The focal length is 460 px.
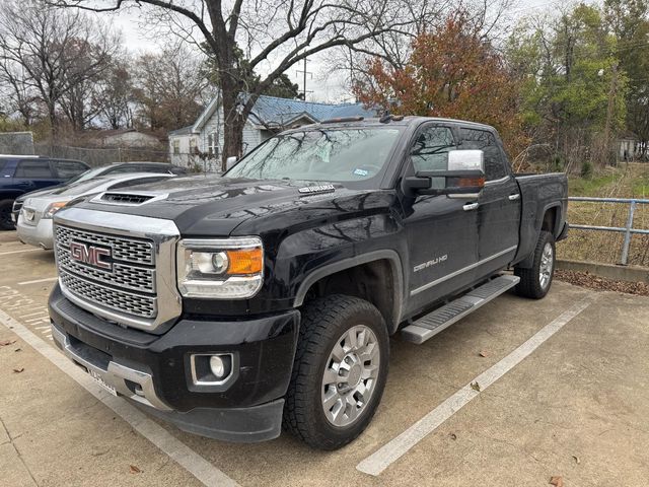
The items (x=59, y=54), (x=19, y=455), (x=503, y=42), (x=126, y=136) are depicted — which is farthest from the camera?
(x=126, y=136)

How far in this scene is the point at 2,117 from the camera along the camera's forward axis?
127ft

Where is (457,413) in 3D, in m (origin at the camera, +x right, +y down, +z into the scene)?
(0.91, 1.16, 3.12)

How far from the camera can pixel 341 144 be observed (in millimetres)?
3629

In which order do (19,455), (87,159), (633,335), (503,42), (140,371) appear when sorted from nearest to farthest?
(140,371) → (19,455) → (633,335) → (503,42) → (87,159)

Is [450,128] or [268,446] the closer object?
[268,446]

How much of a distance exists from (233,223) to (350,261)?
2.40 feet

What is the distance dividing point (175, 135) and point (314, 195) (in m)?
36.8

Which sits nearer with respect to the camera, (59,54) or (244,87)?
(244,87)

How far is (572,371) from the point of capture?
3746 millimetres

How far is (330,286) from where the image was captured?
2852 millimetres

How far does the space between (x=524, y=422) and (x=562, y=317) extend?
8.04 feet

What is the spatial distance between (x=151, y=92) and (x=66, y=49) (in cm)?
1357

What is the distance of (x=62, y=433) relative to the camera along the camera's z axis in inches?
115

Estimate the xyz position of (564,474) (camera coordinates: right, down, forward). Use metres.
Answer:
(1.33, 1.28, 2.53)

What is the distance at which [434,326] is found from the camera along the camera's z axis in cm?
345

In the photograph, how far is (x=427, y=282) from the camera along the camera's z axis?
333 centimetres

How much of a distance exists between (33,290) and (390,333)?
16.8 ft

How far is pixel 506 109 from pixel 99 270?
9.39m

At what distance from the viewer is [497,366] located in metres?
3.84

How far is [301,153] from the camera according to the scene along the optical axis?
12.4 feet

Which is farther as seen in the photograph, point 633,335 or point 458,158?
point 633,335

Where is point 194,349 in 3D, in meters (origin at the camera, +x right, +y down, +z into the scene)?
(-0.60, 0.49, 2.12)
